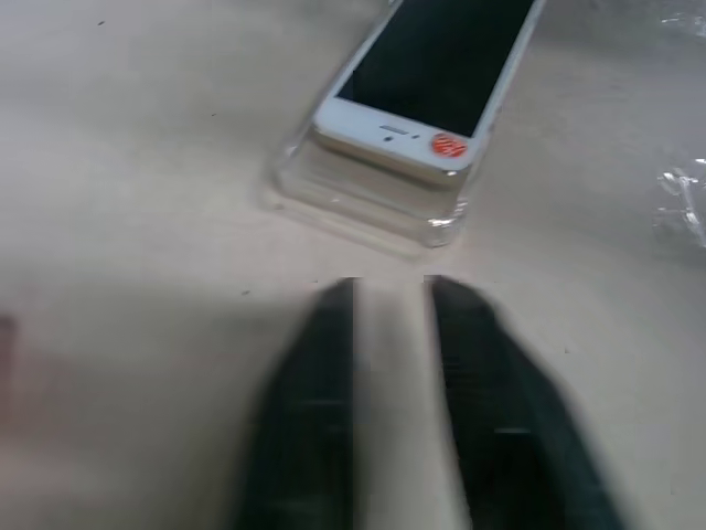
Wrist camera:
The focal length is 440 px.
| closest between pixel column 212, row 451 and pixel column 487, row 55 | pixel column 212, row 451 |
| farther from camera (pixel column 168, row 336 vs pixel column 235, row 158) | pixel column 235, row 158 |
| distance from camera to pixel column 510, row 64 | 16.4 cm |
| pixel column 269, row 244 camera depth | 12.9 cm |
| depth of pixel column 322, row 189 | 14.1 cm |
